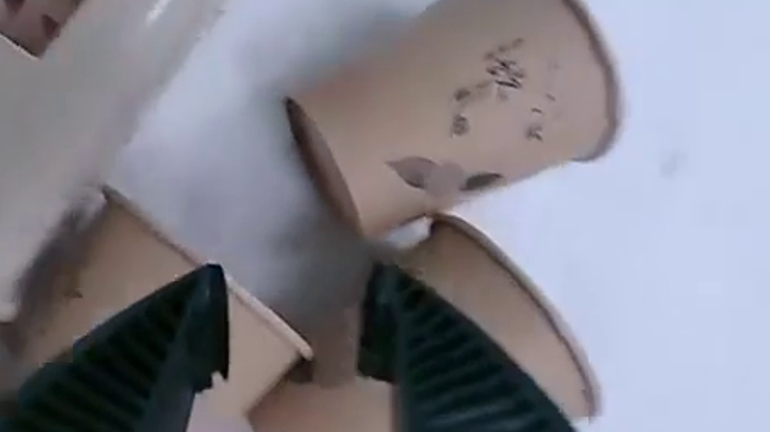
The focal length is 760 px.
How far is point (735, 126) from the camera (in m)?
0.309
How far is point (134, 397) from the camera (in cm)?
9.9
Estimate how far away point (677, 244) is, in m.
0.297
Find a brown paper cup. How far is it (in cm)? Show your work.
Location: (494, 92)
Endpoints: (408, 34), (511, 181)
Span in pixels = √((511 − 408)² + (181 − 34)²) = 179 px
Physical span ≈ 5.5 cm
Depth = focal length × physical span ÷ span in pixels = 760 × 5.5 ÷ 179 = 23.4 cm
